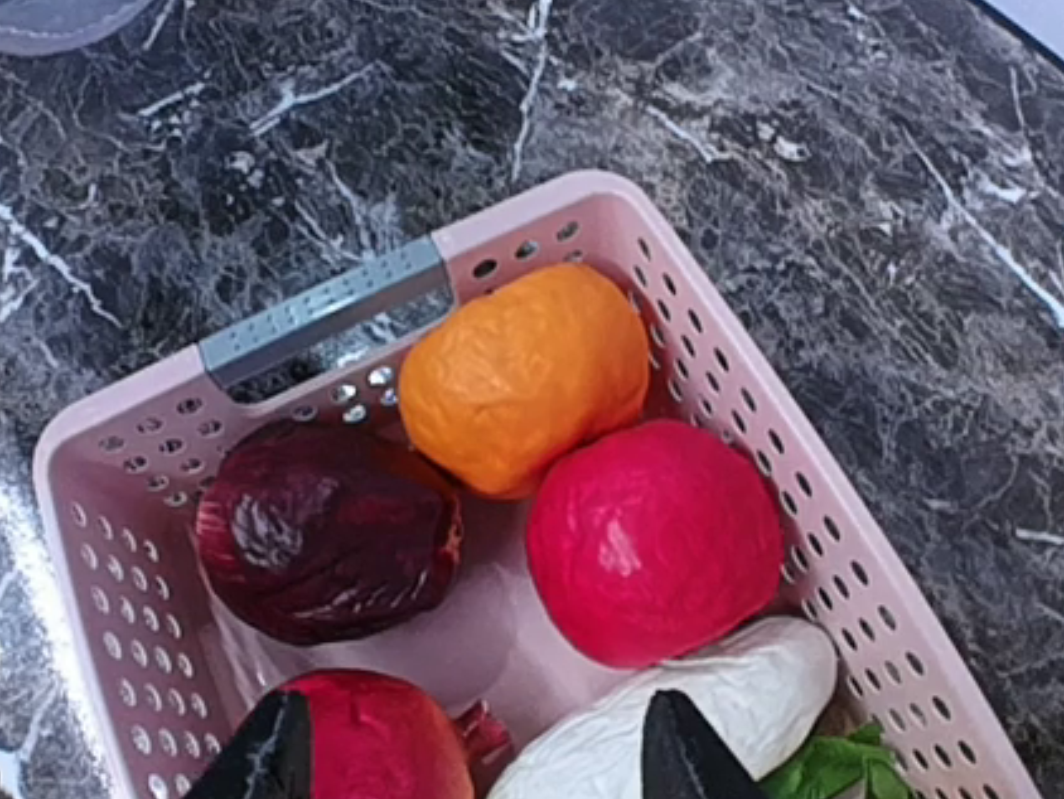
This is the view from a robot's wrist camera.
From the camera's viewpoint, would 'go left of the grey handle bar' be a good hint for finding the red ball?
No.
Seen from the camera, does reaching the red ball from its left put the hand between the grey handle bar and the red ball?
Yes.
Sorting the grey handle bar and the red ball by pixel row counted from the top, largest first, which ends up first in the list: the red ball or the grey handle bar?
The red ball.
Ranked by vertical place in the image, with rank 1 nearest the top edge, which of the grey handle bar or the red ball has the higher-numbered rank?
The red ball.
